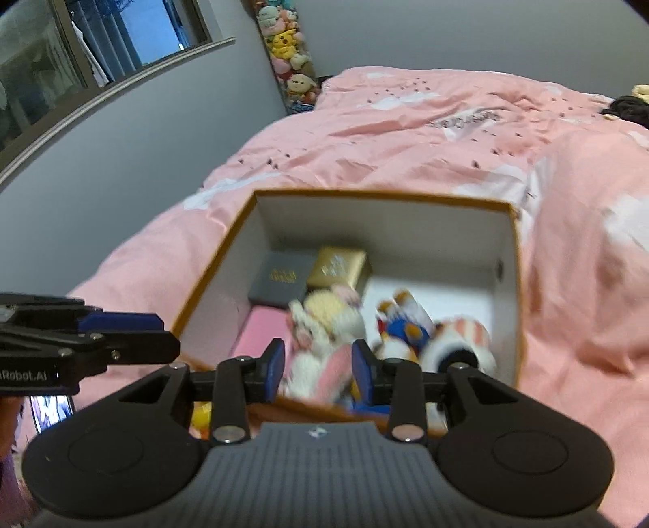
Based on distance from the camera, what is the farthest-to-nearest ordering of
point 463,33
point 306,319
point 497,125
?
point 463,33
point 497,125
point 306,319

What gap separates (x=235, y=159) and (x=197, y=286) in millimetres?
456

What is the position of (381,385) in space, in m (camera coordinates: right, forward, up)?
(0.019, 0.094, -0.036)

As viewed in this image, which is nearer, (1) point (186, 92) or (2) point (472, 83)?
(2) point (472, 83)

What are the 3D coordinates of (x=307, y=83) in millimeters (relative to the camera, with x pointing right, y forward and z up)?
(-95, 1690, 1237)

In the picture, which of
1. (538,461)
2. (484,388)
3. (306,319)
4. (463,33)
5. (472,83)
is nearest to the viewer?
(538,461)

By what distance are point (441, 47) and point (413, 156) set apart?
4.842 feet

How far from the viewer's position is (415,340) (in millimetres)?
257

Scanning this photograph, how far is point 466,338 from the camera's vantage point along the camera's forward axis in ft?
0.804

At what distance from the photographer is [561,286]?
228 mm

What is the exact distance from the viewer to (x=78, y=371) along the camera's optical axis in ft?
0.320

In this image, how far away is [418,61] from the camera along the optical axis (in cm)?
139.4

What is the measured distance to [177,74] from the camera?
1123 millimetres

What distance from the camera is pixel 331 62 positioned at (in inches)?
63.66

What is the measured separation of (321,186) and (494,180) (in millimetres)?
278

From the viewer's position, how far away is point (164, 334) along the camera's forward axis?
0.483 ft

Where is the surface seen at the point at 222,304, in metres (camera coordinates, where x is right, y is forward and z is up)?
(-0.113, 0.329, -0.034)

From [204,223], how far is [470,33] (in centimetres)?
174.5

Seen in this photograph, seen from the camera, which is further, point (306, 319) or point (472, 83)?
point (472, 83)

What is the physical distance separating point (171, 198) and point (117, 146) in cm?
38.9

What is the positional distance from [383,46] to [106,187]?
1.660 metres

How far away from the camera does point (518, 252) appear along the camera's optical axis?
0.717ft

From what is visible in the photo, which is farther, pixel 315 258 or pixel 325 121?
pixel 325 121
